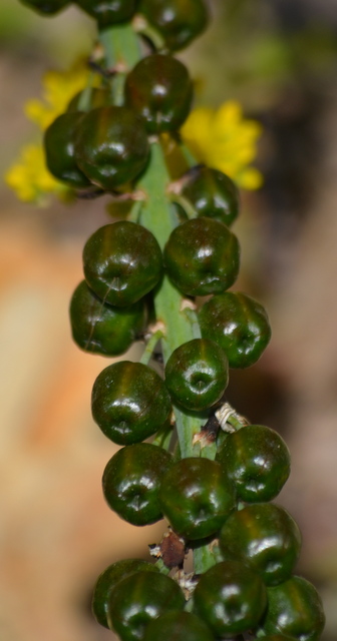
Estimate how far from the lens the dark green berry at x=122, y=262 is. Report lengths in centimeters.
~11.9 centimeters
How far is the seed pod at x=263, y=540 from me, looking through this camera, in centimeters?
~10.8 centimeters
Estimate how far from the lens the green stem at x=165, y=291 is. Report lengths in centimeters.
~12.9 centimeters
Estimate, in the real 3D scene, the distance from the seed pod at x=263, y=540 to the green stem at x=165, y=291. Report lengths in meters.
~0.032 meters
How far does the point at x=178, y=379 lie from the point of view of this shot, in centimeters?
~11.7 centimeters
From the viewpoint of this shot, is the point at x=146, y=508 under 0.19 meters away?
Yes
